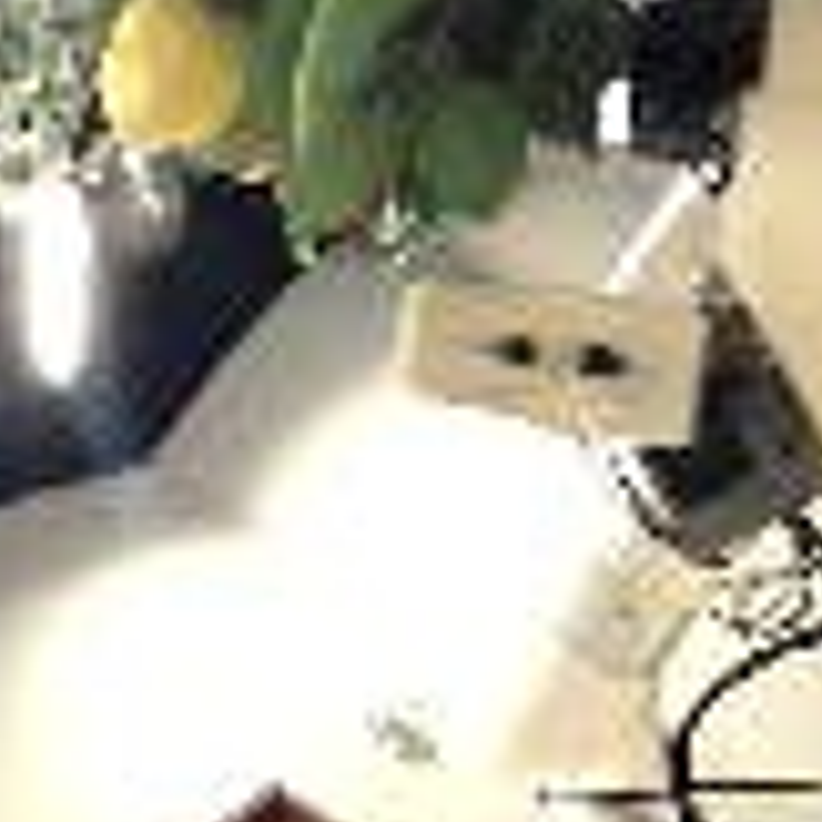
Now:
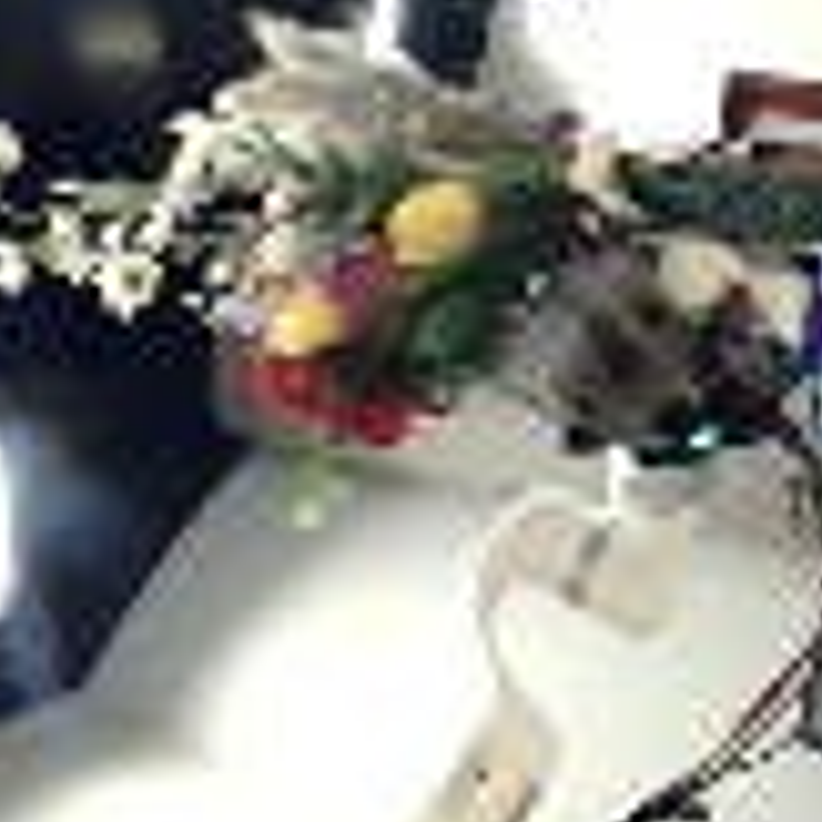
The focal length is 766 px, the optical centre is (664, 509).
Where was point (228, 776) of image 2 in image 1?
[296, 545]
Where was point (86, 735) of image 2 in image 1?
[153, 503]
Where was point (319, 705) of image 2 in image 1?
[392, 493]
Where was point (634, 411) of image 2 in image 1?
moved
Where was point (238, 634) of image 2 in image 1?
[316, 415]
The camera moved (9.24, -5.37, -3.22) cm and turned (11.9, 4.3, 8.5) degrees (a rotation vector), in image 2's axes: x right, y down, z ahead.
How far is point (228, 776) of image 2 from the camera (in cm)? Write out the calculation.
Same point in image 1: (296, 545)
Lens distortion: too large to triangulate
Depth by eye ~ 214.9 cm
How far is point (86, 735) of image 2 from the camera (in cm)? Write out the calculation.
Same point in image 1: (153, 503)
Lens distortion: too large to triangulate
Depth by eye ~ 221.1 cm
